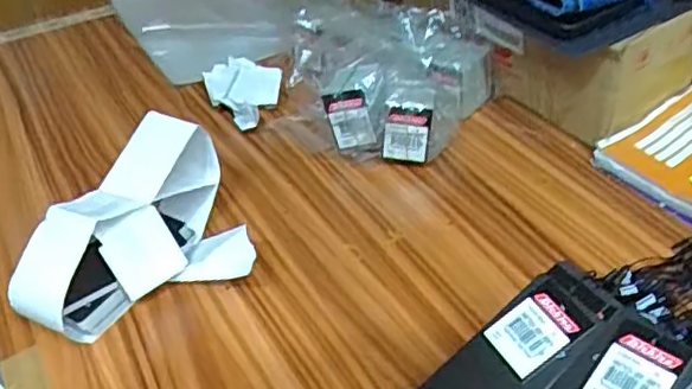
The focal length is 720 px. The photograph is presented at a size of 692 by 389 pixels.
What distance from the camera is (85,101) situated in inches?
28.41

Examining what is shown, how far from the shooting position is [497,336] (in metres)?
0.399

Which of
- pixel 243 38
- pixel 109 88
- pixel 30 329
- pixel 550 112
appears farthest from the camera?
pixel 243 38

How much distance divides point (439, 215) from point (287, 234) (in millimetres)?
120

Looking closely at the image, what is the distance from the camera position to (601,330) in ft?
1.241

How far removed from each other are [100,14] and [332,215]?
507mm

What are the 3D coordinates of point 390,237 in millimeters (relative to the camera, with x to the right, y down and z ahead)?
(33, 32, 538)

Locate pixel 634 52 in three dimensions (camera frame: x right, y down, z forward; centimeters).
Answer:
(21.8, -10.7, 54.4)

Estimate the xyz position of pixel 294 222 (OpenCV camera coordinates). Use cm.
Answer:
(-4.0, 2.2, 56.6)

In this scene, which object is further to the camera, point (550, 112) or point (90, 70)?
point (90, 70)

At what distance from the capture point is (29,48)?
2.660 feet

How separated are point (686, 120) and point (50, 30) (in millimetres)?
693

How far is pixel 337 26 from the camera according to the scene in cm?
64.3

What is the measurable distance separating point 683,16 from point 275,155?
0.353 m

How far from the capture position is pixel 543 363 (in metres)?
0.382

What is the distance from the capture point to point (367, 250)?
532 mm

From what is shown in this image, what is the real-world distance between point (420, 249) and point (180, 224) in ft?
0.591

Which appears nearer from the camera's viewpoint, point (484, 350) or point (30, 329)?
point (484, 350)

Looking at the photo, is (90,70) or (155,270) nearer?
(155,270)

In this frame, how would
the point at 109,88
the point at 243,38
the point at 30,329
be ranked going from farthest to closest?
the point at 243,38, the point at 109,88, the point at 30,329

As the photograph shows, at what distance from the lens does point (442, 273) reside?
1.713ft

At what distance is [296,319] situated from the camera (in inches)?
19.42

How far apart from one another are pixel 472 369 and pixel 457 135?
28.6 centimetres
